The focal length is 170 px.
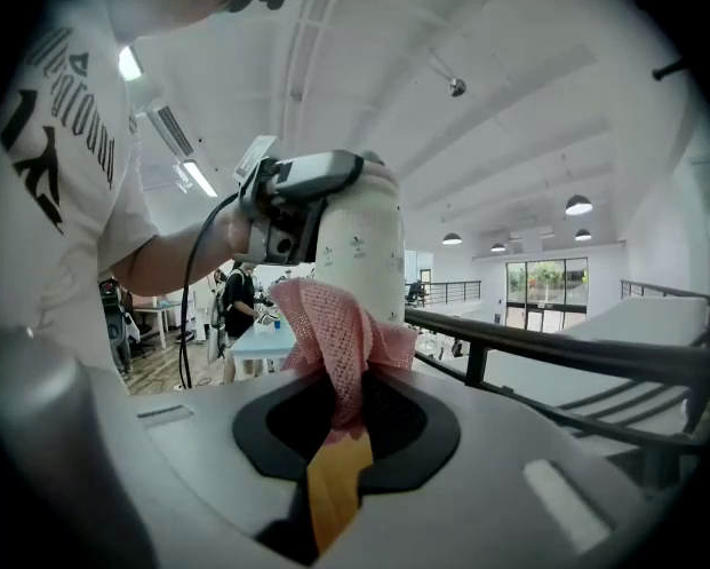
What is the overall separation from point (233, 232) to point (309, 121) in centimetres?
320.4

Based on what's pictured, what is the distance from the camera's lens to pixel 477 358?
545mm

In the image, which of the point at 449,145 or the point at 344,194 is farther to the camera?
the point at 449,145

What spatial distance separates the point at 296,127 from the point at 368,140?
133.8 centimetres

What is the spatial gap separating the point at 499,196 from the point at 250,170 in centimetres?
611.1

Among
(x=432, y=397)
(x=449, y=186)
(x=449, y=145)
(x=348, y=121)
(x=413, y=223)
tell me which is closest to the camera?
(x=432, y=397)

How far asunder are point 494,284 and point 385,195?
8.009 meters

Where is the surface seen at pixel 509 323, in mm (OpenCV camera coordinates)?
(6149, 1598, 5472)

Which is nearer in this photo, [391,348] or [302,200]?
[391,348]

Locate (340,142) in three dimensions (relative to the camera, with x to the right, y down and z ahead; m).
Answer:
(-0.275, -2.629, 2.637)

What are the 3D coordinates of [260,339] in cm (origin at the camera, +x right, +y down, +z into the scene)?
(-76.9, 45.0, 127.0)

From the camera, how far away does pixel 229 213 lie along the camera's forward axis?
0.177 meters

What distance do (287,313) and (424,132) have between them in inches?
148.49

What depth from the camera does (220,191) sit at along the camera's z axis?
330.6 centimetres

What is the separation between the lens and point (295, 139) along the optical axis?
2.233 meters

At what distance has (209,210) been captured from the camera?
3.530 metres

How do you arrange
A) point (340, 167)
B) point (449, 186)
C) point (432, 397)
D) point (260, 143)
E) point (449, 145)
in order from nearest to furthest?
1. point (432, 397)
2. point (340, 167)
3. point (260, 143)
4. point (449, 145)
5. point (449, 186)

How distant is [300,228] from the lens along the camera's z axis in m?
0.188

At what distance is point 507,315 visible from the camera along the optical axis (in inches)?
220.91

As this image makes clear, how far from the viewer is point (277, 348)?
3.573 feet

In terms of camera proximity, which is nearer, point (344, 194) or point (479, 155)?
point (344, 194)

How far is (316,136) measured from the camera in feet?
7.948

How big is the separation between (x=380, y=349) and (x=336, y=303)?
0.143 feet
